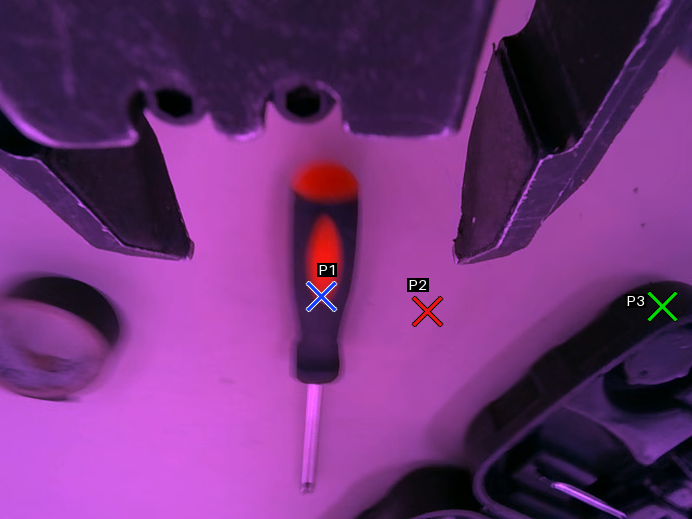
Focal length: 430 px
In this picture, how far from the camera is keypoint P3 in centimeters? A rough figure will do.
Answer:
16cm
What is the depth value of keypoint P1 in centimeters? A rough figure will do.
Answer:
15cm
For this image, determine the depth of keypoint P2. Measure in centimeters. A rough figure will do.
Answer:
18cm
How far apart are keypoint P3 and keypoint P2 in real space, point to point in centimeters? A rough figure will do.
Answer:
9cm
